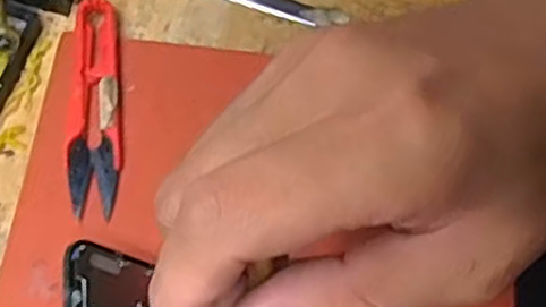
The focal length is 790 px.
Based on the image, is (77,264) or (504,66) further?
(77,264)

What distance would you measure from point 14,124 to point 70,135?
3.0 cm

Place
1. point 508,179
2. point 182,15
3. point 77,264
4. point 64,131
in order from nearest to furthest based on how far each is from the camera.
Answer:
point 508,179, point 77,264, point 64,131, point 182,15

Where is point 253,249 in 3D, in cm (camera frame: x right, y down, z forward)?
(-0.4, 2.0, 16.7)

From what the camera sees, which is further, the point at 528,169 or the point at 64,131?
the point at 64,131

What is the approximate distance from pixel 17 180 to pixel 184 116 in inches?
3.05

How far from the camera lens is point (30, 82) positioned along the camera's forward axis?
352 millimetres

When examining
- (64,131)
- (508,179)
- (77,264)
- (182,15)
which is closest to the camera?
(508,179)

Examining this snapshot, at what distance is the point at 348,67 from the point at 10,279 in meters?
0.19

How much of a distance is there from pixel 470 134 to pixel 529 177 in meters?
0.03

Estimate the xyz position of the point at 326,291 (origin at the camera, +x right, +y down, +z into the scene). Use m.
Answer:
(0.013, 0.034, 0.197)

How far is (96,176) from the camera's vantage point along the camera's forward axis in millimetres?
329

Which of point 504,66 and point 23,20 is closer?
point 504,66

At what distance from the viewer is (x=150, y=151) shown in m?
0.34

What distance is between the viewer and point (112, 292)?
265 millimetres

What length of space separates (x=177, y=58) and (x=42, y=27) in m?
0.07

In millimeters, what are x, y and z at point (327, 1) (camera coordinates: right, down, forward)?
(25, -71, 378)

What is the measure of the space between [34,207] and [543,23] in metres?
0.21

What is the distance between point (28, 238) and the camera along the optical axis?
31.6 cm

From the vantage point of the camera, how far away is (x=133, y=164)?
0.33 metres

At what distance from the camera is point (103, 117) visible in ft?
1.10

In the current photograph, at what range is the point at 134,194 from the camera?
33.0 centimetres

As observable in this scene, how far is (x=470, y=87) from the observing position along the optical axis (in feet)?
0.60
